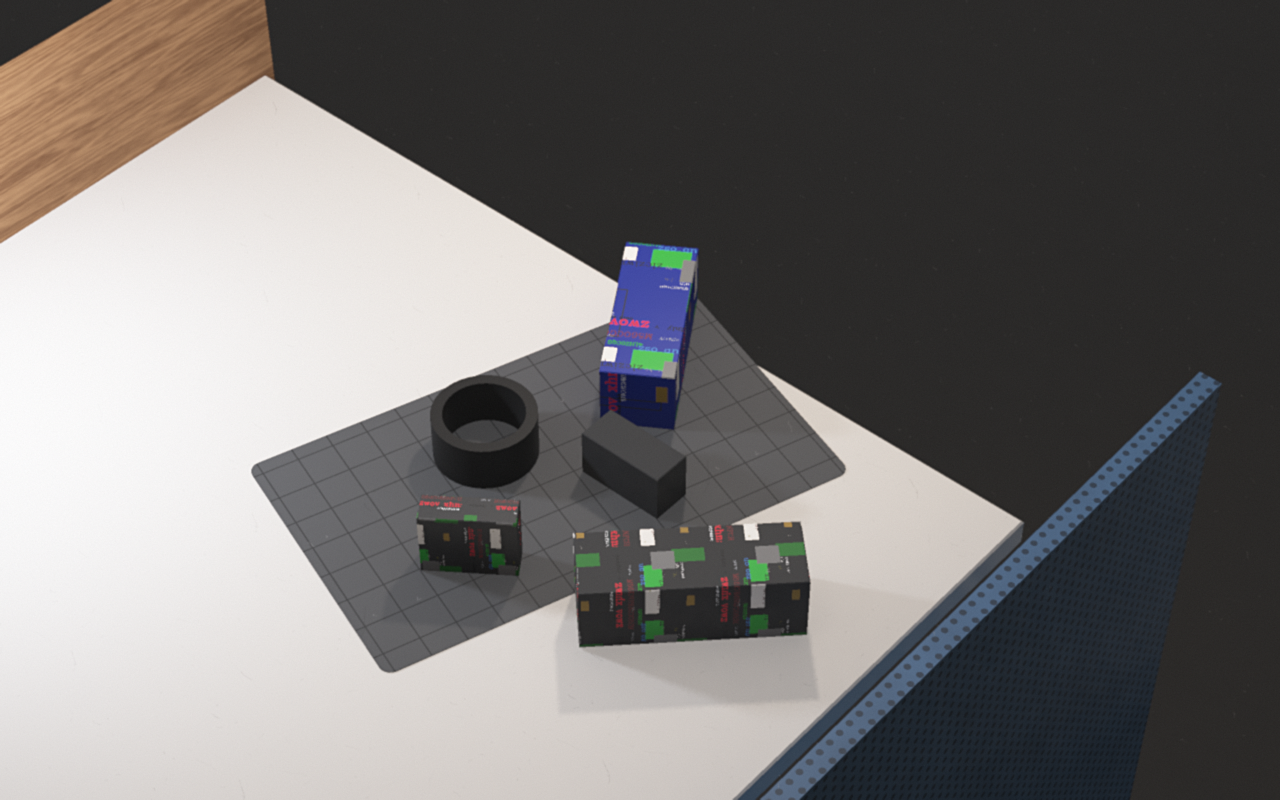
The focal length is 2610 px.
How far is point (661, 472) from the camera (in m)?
2.29
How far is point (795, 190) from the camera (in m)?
3.76
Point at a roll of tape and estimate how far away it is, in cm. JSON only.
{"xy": [482, 406], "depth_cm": 239.3}
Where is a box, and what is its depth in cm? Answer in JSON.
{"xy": [649, 334], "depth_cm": 239.0}
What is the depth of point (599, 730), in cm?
215.3
